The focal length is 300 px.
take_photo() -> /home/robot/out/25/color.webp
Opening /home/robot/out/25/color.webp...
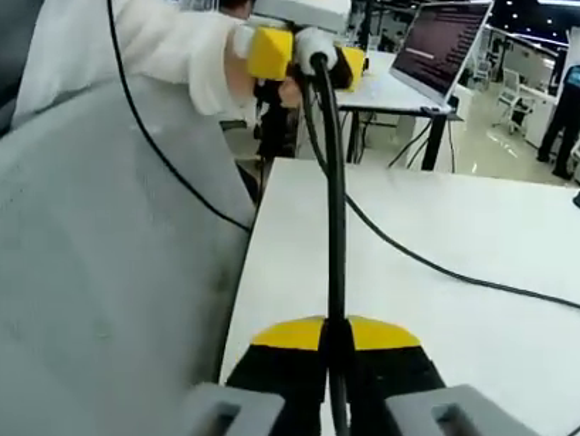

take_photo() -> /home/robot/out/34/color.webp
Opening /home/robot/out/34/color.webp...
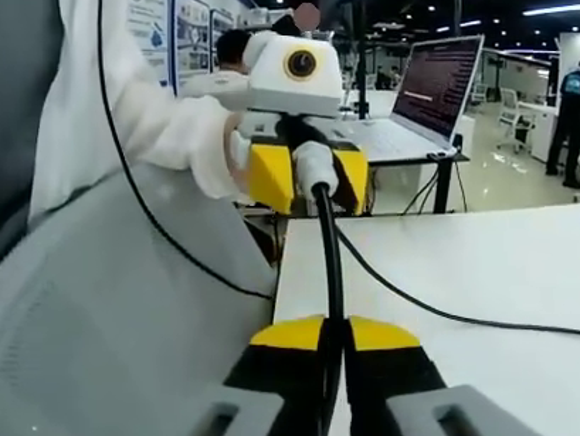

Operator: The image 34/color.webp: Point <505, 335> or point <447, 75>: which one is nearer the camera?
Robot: Point <505, 335>
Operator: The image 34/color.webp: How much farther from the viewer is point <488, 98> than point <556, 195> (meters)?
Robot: 2.109 metres
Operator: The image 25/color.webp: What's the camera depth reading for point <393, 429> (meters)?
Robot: 0.049 metres
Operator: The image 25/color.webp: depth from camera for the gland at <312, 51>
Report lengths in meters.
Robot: 0.127 metres
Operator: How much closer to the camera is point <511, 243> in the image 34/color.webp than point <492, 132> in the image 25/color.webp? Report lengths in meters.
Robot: 2.855 metres
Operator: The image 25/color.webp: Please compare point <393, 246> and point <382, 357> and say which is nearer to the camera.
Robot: Point <382, 357>
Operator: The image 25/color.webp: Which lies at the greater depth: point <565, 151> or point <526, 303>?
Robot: Point <565, 151>
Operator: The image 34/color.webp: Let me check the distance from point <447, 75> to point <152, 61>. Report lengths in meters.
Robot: 2.126 metres
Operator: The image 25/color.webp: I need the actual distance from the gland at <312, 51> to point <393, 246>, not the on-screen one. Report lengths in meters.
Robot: 0.329 metres
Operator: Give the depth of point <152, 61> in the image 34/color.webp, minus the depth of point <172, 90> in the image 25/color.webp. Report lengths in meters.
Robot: 1.571 metres
